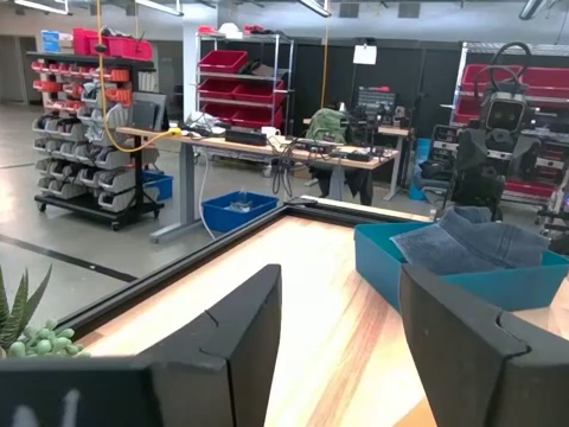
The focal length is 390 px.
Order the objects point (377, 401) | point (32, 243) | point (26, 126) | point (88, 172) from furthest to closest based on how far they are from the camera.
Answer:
point (26, 126) > point (88, 172) > point (32, 243) > point (377, 401)

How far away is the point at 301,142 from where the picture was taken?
2.44 meters

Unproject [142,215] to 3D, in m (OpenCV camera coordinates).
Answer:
(-1.219, 0.016, 3.395)

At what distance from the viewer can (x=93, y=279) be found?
2338 mm

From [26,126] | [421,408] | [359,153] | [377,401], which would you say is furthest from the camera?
[26,126]

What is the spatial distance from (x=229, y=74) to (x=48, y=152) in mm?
2613

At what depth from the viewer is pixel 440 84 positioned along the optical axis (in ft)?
13.98

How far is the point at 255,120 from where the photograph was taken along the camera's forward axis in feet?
17.05

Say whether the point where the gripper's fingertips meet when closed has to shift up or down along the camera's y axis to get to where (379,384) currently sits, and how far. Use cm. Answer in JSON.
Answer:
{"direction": "down", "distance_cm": 14.1}

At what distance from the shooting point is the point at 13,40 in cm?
566.7

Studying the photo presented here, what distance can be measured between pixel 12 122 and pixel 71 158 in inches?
140.17

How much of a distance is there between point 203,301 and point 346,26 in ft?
16.77

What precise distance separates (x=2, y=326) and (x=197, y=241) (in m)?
2.75

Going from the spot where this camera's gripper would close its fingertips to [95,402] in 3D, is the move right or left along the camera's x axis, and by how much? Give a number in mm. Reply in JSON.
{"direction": "left", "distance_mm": 35}

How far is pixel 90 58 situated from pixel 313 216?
2.58m

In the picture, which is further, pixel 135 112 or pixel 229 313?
pixel 135 112

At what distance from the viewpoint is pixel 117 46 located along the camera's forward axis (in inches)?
108.53

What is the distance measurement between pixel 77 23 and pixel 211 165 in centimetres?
272.4

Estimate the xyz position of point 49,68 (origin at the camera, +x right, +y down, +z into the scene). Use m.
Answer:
(-1.799, -1.114, 3.043)

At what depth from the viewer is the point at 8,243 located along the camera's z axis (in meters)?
2.75

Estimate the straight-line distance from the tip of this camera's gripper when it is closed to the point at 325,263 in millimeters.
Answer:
507

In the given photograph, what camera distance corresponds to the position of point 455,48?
416.6 centimetres

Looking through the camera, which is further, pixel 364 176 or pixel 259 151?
pixel 364 176

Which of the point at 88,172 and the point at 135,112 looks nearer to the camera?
the point at 135,112

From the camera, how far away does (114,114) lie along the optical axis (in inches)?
111.67

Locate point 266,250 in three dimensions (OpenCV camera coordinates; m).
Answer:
(-0.030, 0.062, 0.645)

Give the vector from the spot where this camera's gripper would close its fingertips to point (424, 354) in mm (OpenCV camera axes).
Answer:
(15, 12, -23)
